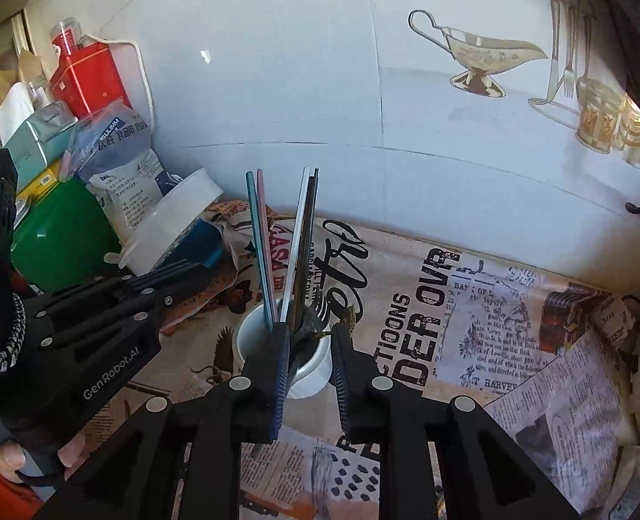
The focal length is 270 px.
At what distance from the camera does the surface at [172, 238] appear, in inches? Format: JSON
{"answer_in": 11.5}

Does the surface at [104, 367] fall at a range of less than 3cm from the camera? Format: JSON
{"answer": false}

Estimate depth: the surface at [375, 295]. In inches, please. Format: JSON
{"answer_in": 14.3}

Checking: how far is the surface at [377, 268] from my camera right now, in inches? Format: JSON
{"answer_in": 15.3}

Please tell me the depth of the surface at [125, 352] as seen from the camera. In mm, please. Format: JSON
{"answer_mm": 80}

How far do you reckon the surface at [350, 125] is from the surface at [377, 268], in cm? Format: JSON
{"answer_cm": 20.3}

